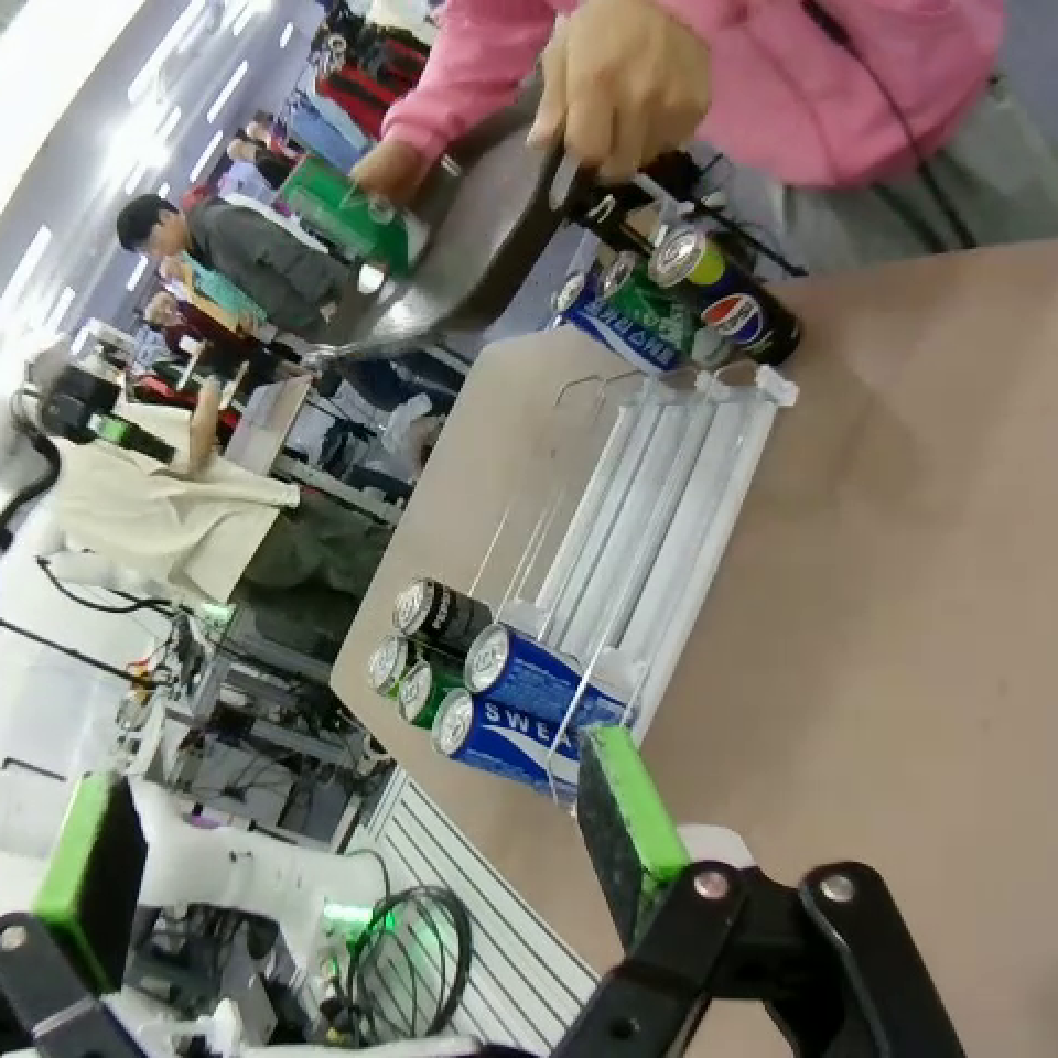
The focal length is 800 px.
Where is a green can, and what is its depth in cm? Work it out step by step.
Location: (428, 682)
Opposite edges: (405, 717), (445, 664)
Size in pixels = √((445 - 405)² + (717 - 664)²) = 66 px
Real size ≈ 5.3 cm
Depth = focal length · real size / size in pixels = 800 · 5.3 / 66 = 64.2 cm
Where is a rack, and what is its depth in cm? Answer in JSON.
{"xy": [611, 583], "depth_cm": 69.8}
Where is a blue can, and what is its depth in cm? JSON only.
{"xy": [488, 737], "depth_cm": 55.4}
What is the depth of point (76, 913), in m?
0.099
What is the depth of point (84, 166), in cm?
460.5
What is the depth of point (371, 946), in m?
1.014
